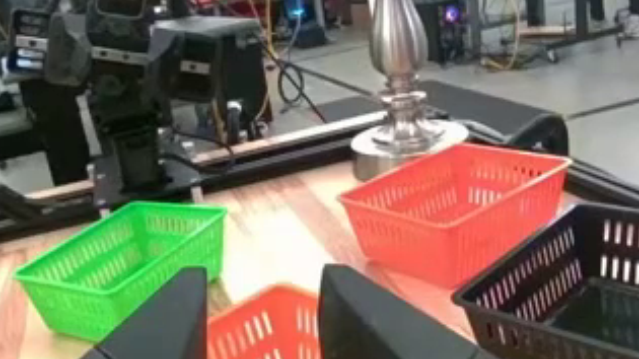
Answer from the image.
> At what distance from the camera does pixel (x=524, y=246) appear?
44.8 centimetres.
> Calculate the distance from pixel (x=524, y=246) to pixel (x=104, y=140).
47.7 centimetres.
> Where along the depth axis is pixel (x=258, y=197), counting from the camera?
74.8 centimetres.
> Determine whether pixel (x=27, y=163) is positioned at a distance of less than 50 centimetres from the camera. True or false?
False.
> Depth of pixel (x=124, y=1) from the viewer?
57.8 centimetres.
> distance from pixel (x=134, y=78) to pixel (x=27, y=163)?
68.5 centimetres.
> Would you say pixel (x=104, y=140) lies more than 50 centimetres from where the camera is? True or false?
True.
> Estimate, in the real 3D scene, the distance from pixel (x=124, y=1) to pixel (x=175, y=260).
24.4 centimetres.
